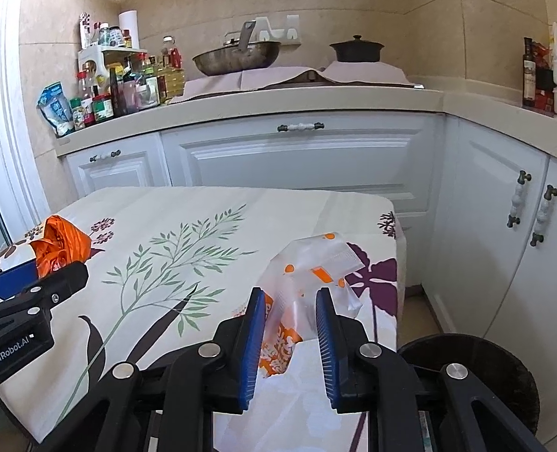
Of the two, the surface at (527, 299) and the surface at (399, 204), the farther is the surface at (399, 204).
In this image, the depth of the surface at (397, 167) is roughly 0.74 m.
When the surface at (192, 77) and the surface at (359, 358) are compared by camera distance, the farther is the surface at (192, 77).
